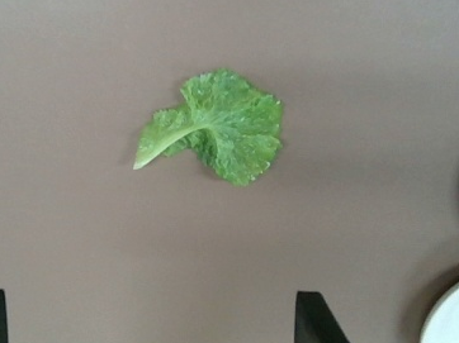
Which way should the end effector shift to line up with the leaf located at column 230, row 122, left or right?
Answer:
right
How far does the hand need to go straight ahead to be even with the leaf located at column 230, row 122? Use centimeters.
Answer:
36.9 centimeters
